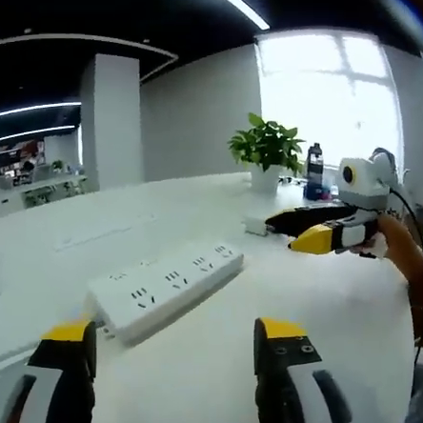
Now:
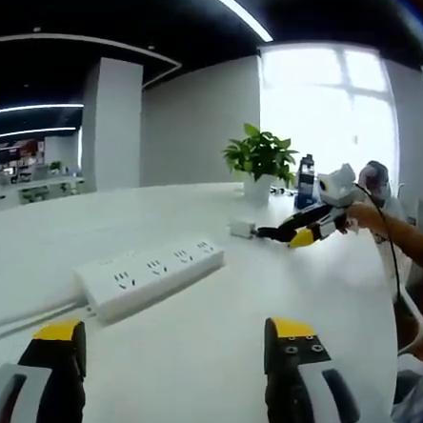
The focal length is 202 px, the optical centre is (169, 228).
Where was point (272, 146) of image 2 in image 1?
[279, 135]
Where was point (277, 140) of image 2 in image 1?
[283, 129]
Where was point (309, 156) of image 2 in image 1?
[316, 145]
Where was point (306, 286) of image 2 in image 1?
[327, 287]
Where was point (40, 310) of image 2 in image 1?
hidden
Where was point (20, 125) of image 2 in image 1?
[18, 127]
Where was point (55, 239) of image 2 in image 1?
[62, 247]
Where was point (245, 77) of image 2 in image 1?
[243, 66]
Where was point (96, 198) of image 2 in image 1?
[102, 197]
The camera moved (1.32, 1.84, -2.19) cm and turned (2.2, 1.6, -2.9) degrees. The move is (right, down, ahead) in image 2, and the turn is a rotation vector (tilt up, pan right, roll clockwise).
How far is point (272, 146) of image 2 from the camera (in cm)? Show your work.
In image 1: (279, 135)
Lens distortion: too large to triangulate
Estimated depth ≈ 79.8 cm
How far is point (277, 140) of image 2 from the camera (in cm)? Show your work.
In image 1: (283, 129)
Lens distortion: too large to triangulate
Estimated depth ≈ 80.3 cm
